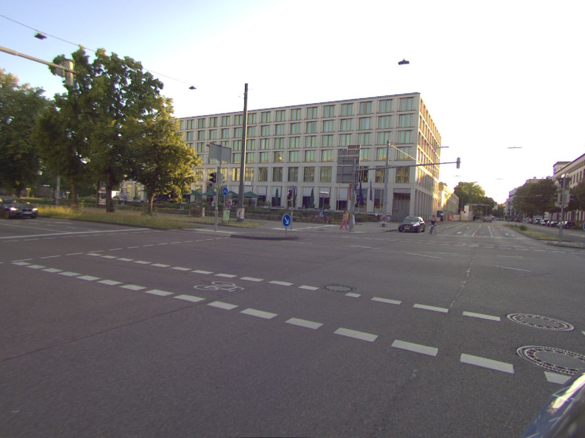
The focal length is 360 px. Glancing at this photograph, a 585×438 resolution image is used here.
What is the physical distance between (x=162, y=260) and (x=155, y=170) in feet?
88.8

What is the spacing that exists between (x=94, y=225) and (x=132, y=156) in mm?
15780

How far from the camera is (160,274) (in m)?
7.68

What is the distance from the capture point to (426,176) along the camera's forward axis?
7656 cm

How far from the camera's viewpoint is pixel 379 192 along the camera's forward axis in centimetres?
6959

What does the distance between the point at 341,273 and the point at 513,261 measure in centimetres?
707

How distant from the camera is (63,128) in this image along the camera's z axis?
119 feet

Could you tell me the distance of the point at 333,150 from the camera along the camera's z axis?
73663 millimetres

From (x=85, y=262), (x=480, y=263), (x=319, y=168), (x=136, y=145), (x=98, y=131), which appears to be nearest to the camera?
(x=85, y=262)

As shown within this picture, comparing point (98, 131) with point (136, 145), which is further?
point (98, 131)

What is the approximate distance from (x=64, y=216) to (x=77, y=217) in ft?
7.17

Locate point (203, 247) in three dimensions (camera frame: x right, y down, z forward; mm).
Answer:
(-3156, 964, 12656)

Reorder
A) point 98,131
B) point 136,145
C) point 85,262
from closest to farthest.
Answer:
point 85,262 → point 136,145 → point 98,131

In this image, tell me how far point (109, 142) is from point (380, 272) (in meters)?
32.1

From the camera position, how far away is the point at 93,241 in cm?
1336

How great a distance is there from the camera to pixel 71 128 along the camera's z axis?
41.4 m

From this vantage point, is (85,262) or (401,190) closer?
(85,262)

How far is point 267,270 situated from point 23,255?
702cm

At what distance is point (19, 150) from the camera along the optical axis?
4355cm

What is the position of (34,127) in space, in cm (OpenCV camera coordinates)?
(-2935, -999, 3969)

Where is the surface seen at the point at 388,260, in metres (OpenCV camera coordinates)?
(2.90, 1.22, 11.25)

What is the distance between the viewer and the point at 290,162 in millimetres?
78075

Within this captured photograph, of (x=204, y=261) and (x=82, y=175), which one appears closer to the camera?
(x=204, y=261)
